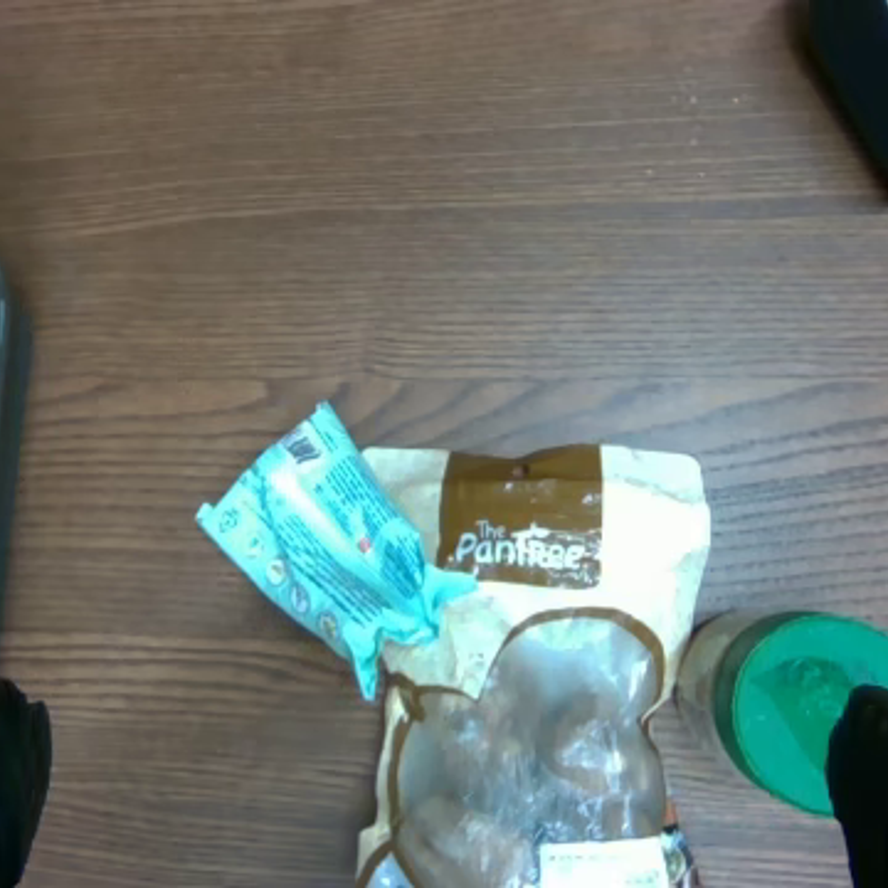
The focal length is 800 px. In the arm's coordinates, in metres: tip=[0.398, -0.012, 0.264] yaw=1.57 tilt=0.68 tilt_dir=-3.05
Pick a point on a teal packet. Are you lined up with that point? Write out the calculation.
Teal packet: pixel (307, 526)
Going straight down, the gripper lands at: (458, 655)
Offset right in the image ≈ -0.062 m
Offset up in the image ≈ 0.052 m
Image right, in the arm's axes = (cos(yaw), sin(yaw)) = (cos(1.57), sin(1.57)) = (0.001, 1.000)
Image up, in the arm's axes = (-sin(yaw), cos(yaw)) = (-1.000, 0.001)
Move = offset right × image right + offset up × image up = -0.062 × (0.001, 1.000) + 0.052 × (-1.000, 0.001) = (-0.052, -0.062) m
Goal = tip + move = (0.398, -0.012) + (-0.052, -0.062) = (0.346, -0.074) m
Length of the move = √((-0.052)² + (-0.062)²) = 0.081 m
Lined up (within 0.02 m)? 0.081 ≥ 0.02, so no
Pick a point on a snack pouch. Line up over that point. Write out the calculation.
Snack pouch: pixel (521, 780)
Going straight down, the gripper lands at: (458, 655)
Offset right in the image ≈ 0.025 m
Offset up in the image ≈ -0.047 m
Image right, in the arm's axes = (cos(yaw), sin(yaw)) = (cos(1.57), sin(1.57)) = (0.001, 1.000)
Image up, in the arm's axes = (-sin(yaw), cos(yaw)) = (-1.000, 0.001)
Move = offset right × image right + offset up × image up = 0.025 × (0.001, 1.000) + (-0.047) × (-1.000, 0.001) = (0.047, 0.025) m
Goal = tip + move = (0.398, -0.012) + (0.047, 0.025) = (0.445, 0.013) m
Length of the move = √(0.047² + 0.025²) = 0.053 m
Lined up before moving (within 0.02 m)? 0.053 ≥ 0.02, so no
